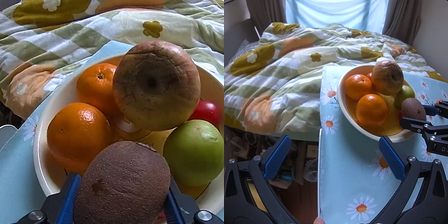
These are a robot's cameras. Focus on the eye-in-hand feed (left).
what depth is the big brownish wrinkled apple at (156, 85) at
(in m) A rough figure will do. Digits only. 0.14
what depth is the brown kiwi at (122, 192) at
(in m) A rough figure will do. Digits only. 0.09
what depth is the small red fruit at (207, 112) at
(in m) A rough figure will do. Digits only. 0.17
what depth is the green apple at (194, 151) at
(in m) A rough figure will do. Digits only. 0.13
